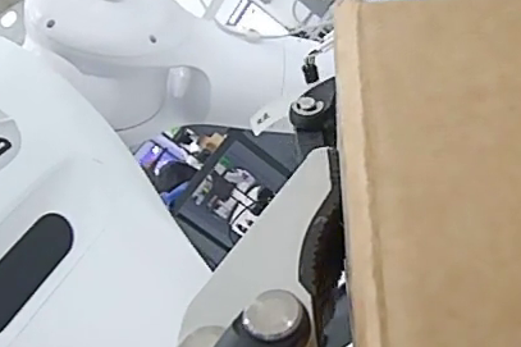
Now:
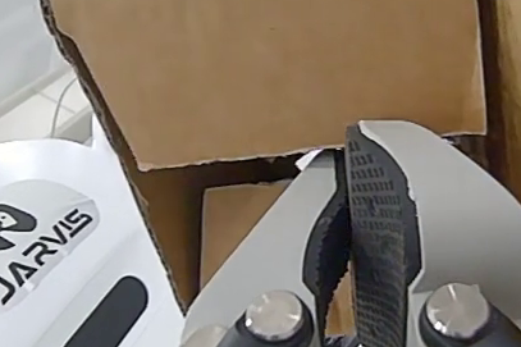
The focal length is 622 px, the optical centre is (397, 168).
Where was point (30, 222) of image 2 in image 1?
out of view
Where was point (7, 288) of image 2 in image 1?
out of view
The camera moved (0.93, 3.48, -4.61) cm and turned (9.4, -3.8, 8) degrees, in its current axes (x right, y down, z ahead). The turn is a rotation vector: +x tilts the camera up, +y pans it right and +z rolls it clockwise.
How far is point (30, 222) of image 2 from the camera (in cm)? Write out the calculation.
In image 1: out of view, so can't triangulate
Depth by eye ≈ 33.8 cm
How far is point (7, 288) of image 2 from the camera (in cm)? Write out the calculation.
In image 1: out of view, so can't triangulate
Depth by eye ≈ 30.6 cm
